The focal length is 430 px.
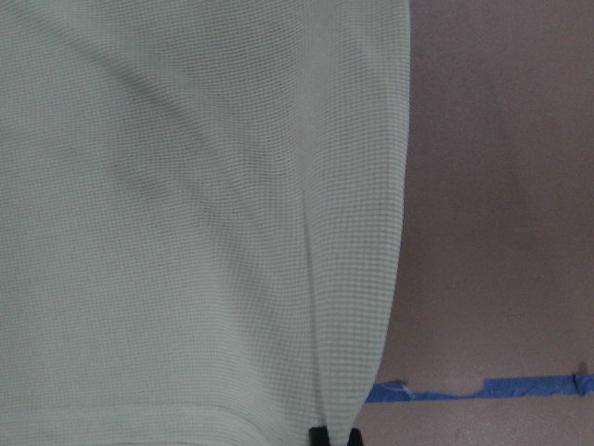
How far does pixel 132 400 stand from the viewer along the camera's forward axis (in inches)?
9.26

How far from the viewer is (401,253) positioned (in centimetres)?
22.3

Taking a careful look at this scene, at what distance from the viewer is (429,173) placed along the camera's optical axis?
0.220 meters

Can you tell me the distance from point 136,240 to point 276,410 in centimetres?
11.5

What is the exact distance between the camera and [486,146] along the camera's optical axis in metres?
0.217

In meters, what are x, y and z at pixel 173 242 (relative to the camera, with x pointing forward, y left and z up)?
(0.232, 0.068, -0.012)

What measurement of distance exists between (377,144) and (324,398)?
0.102m

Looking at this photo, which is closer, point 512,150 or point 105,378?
point 512,150

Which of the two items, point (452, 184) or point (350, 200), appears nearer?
point (350, 200)

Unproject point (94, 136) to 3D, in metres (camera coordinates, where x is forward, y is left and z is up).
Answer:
(0.236, 0.112, 0.047)

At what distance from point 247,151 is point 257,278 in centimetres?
6.6

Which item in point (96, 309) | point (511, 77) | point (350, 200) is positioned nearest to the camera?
point (350, 200)

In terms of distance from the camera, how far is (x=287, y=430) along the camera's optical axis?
0.602 ft

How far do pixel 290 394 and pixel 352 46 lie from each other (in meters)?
0.157

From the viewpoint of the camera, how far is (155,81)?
0.230 metres

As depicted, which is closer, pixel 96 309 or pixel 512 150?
pixel 512 150

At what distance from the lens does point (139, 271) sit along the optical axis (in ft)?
0.766

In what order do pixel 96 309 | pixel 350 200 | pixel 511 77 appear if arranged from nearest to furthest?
pixel 350 200
pixel 511 77
pixel 96 309

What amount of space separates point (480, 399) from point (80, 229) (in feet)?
0.759

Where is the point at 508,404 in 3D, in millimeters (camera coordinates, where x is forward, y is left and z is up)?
(219, -107, -93)

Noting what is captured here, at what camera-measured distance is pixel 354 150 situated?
18.1 cm

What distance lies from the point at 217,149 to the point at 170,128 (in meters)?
0.029

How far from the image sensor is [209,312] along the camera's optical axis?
0.228m
